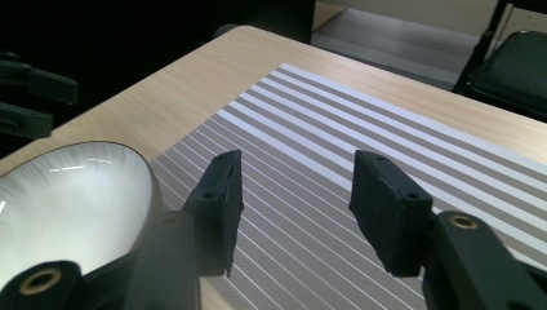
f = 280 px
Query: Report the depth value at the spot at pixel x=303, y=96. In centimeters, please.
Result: 39.0 cm.
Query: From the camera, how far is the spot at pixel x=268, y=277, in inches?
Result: 9.3 in.
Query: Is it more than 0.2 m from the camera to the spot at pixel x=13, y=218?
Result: Yes.
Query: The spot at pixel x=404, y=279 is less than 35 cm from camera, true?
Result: Yes.
